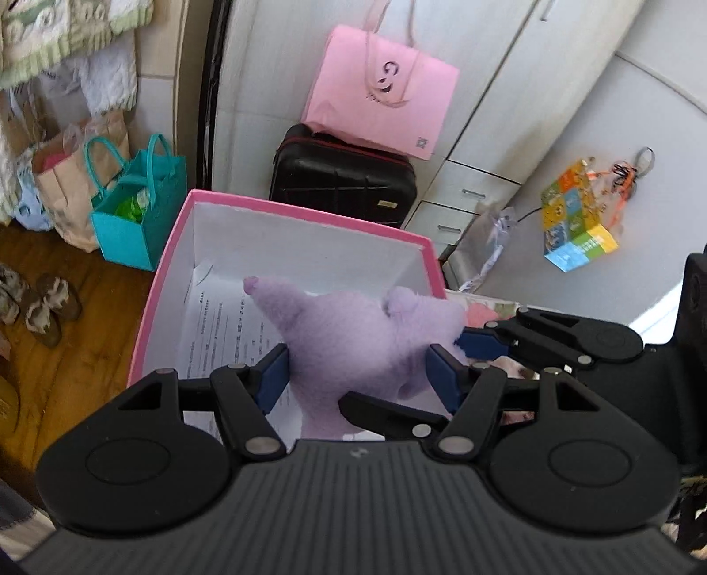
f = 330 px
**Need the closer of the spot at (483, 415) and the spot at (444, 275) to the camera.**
The spot at (483, 415).

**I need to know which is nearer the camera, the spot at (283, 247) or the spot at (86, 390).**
The spot at (283, 247).

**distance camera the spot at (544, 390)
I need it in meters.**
About 0.080 meters.

